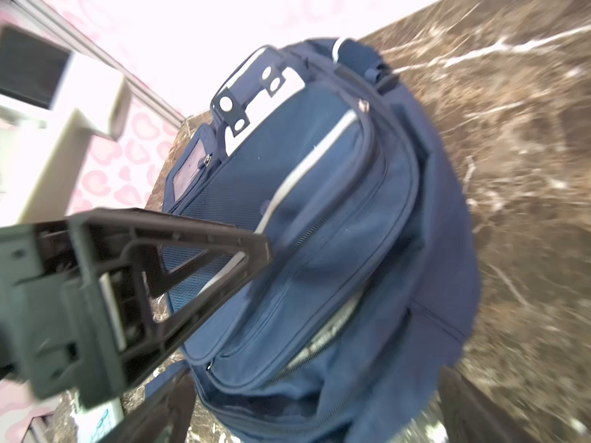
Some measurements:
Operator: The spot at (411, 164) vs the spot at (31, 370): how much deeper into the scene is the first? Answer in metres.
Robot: 0.055 m
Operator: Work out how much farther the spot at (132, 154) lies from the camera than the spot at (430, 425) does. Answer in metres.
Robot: 0.532 m
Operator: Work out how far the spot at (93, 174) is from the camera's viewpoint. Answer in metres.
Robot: 0.648 m
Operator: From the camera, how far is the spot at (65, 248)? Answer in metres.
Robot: 0.110 m
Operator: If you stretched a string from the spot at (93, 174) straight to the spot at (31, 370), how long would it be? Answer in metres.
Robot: 0.695 m
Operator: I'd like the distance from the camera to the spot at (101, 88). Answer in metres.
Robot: 0.131 m
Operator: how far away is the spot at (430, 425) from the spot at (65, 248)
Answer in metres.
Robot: 0.244 m
